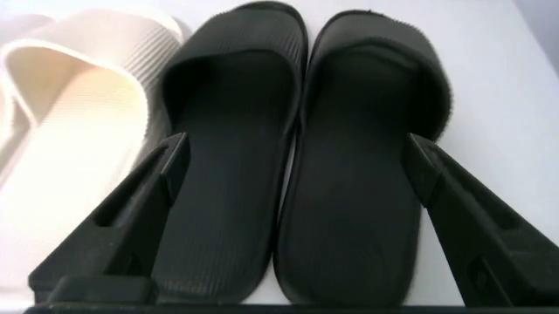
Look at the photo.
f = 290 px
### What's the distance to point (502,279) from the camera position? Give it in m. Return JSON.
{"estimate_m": 0.070}

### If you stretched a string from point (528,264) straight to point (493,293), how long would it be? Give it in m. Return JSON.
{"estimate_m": 0.012}

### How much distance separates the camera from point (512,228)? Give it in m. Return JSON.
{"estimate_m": 0.076}

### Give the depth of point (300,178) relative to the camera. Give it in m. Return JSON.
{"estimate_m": 0.215}

